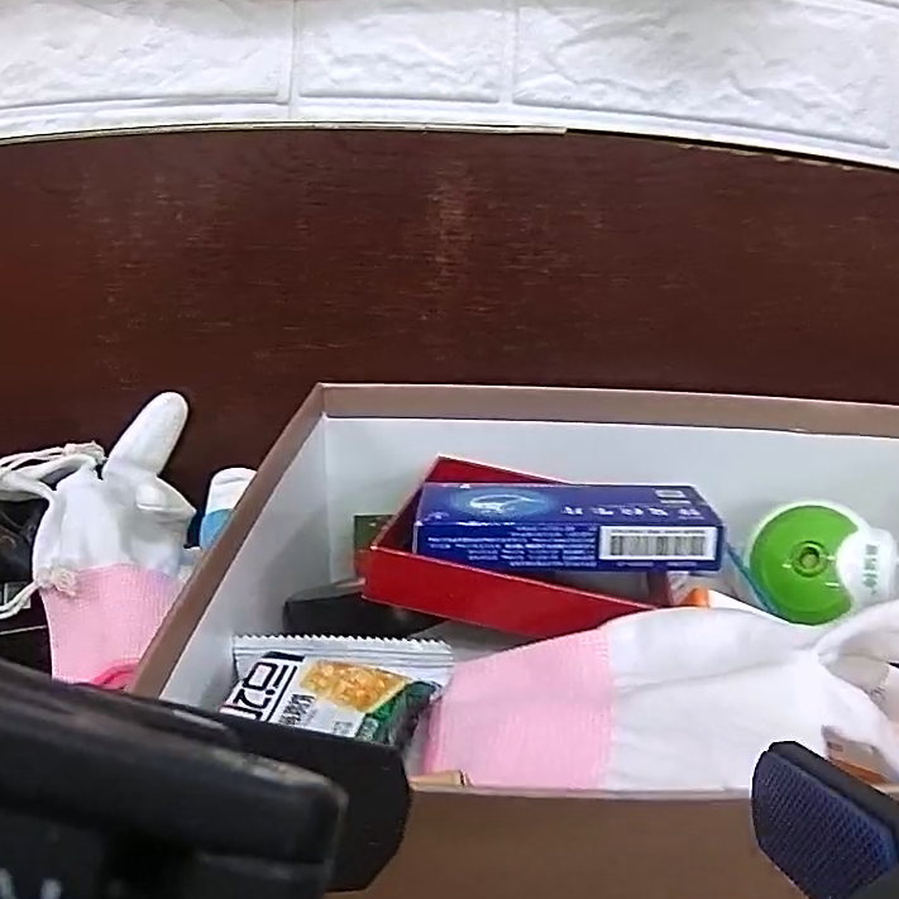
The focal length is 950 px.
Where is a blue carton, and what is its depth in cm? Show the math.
Position in the image: (498, 527)
Endpoints: (416, 526), (722, 528)
Size in pixels = sqrt((722 - 416)**2 + (528 - 526)**2) = 306 px
Physical size ~ 10.8 cm
Distance from the camera = focal length * physical size / size in pixels = 950 * 10.8 / 306 = 33.5 cm
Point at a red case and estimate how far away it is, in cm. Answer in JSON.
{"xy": [400, 578], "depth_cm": 30.6}
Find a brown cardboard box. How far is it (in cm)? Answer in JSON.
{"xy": [512, 898], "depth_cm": 19.3}
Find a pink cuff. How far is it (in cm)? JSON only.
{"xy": [105, 612], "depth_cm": 36.5}
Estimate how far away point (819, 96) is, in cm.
40.5
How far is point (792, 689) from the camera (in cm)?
24.5
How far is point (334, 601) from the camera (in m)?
0.341
